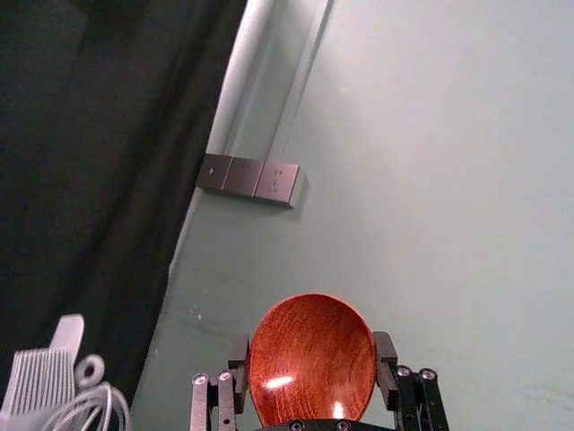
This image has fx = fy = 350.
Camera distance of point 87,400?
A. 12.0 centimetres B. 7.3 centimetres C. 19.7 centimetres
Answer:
C. 19.7 centimetres
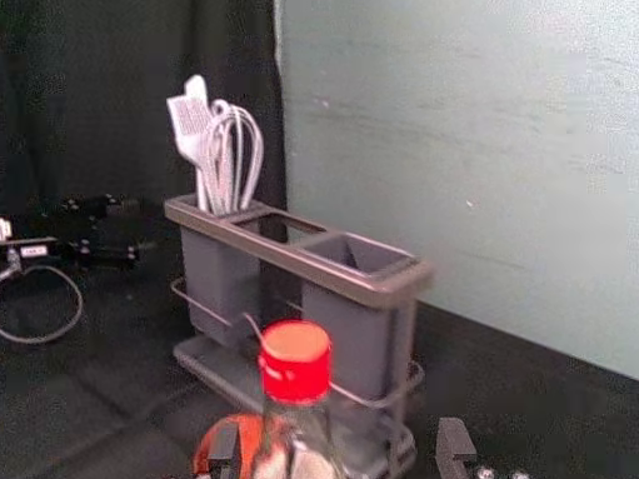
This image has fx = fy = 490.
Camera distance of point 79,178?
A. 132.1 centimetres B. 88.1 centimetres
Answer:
B. 88.1 centimetres
